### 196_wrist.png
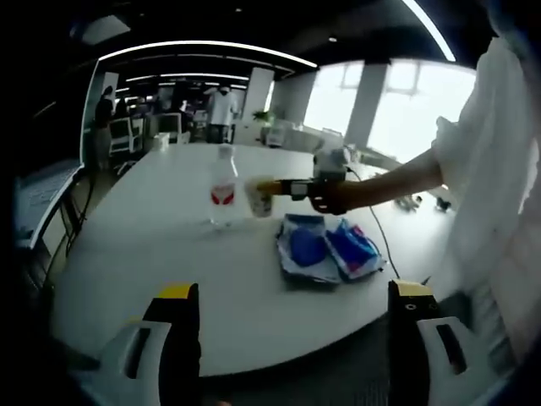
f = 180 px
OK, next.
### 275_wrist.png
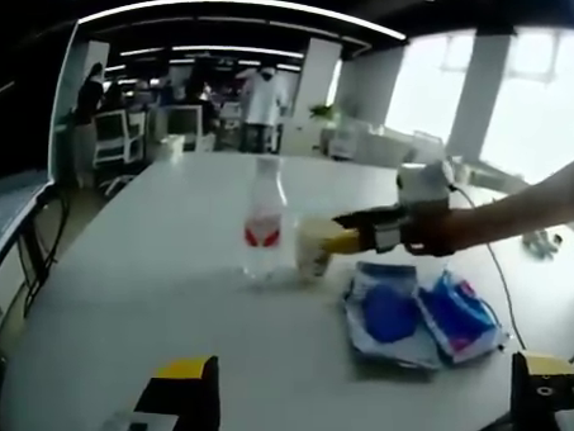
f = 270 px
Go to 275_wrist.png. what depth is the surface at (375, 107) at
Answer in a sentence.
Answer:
Judging by eye, the surface at (375, 107) is 4.57 meters from the camera.
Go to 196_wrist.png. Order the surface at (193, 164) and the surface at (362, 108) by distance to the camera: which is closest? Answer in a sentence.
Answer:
The surface at (193, 164) and the surface at (362, 108) differ in depth, and the closer of them is the surface at (193, 164).
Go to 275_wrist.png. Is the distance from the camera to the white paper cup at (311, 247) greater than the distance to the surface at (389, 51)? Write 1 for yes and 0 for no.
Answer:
0
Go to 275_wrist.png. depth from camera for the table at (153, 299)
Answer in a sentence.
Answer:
The distance from the camera to the table at (153, 299) is 0.32 meters.
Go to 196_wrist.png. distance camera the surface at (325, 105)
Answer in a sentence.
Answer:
Measured from the camera, the surface at (325, 105) is 3.58 meters away.
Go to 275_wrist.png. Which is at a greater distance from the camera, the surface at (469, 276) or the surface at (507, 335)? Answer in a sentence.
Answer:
Of the surface at (469, 276) and the surface at (507, 335), the camera is farther from the surface at (469, 276).
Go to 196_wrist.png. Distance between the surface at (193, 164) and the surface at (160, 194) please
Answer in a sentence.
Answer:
The real-world distance between the surface at (193, 164) and the surface at (160, 194) is approximately 0.29 meters.
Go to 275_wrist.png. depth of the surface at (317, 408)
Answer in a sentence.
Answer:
The camera sees the surface at (317, 408) at a depth of 0.21 meters.
